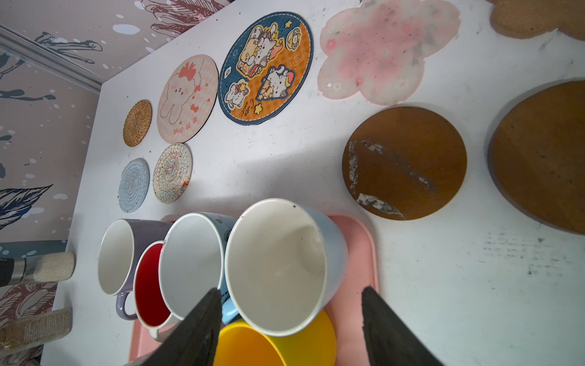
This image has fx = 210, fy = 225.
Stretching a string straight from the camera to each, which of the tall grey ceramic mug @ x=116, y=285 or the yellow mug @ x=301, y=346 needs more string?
the tall grey ceramic mug
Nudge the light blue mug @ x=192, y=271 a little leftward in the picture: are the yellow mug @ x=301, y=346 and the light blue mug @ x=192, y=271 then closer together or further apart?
further apart
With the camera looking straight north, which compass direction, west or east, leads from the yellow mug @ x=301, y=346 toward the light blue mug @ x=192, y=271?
west
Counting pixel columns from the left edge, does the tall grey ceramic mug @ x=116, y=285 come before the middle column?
yes
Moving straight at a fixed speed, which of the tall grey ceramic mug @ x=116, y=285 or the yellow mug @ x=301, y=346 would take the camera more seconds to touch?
the tall grey ceramic mug
